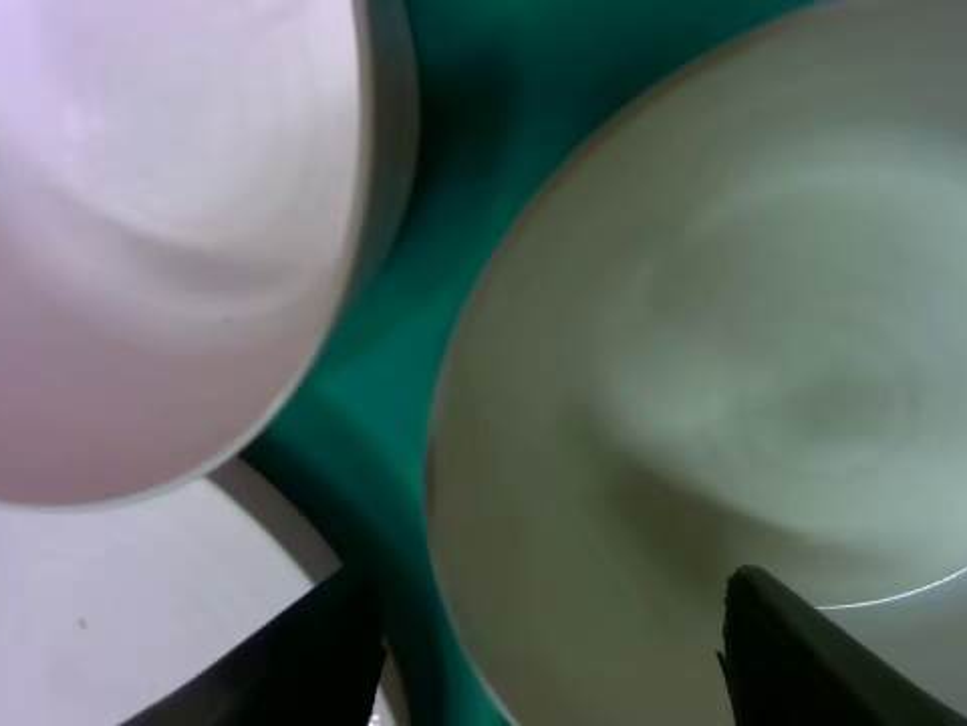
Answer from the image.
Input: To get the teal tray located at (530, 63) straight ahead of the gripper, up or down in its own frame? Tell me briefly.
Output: Move up.
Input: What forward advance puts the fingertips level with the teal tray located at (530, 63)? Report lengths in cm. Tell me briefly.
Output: 5 cm forward.
